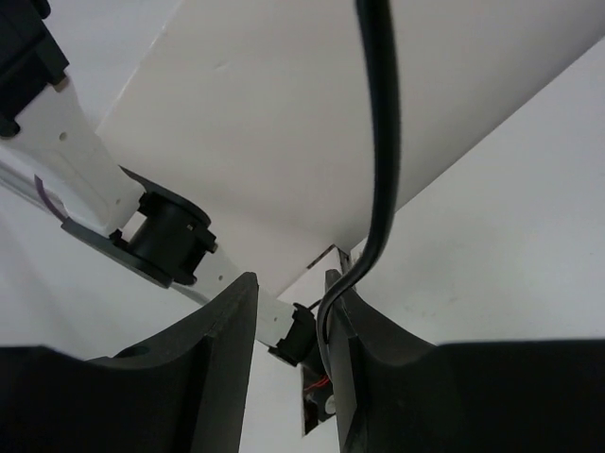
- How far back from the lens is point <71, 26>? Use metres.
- approximately 0.628 metres
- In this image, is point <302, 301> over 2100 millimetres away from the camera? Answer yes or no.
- no
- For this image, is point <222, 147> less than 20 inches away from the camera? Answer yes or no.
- no
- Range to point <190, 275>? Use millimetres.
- approximately 426 millimetres
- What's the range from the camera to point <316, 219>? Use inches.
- approximately 33.7 inches
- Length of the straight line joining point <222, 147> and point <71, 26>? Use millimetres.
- approximately 319 millimetres
